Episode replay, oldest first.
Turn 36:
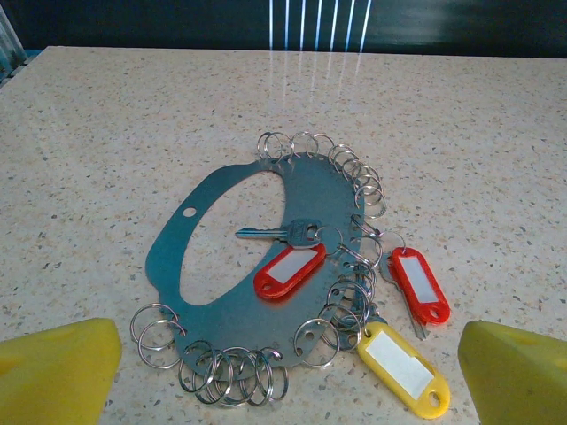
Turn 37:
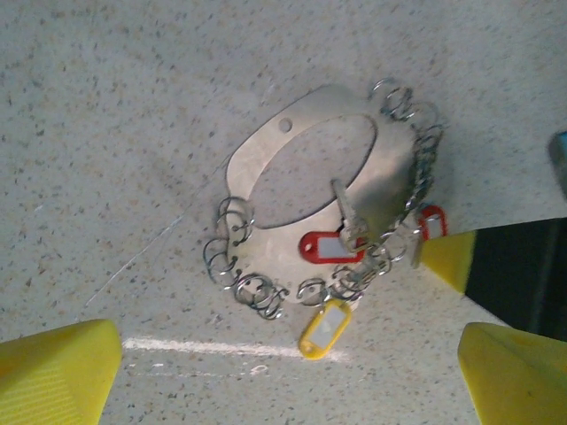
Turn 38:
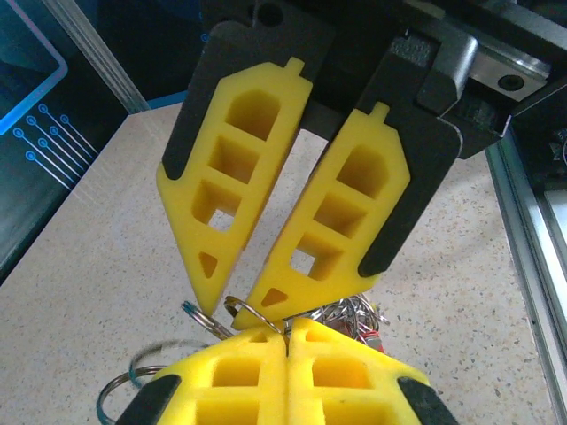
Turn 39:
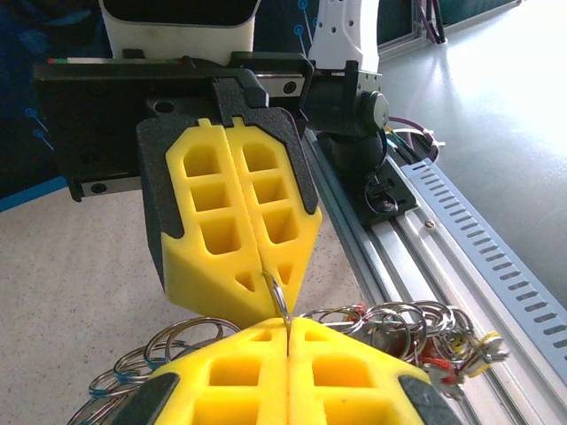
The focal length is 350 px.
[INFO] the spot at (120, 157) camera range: 12.8cm
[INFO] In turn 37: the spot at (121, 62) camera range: 19.4cm
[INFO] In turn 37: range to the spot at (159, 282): 21.1cm
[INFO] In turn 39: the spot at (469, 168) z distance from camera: 42.0cm
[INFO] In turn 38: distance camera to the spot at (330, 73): 9.5cm
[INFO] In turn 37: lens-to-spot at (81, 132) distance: 19.1cm
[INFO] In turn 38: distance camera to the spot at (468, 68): 7.9cm
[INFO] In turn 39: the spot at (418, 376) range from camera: 6.3cm
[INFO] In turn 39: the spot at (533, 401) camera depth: 25.5cm
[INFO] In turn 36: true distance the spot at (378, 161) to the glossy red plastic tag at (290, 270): 12.5cm
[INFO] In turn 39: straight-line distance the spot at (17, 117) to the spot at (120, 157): 68.4cm
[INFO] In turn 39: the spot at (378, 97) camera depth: 35.7cm
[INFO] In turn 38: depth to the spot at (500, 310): 27.8cm
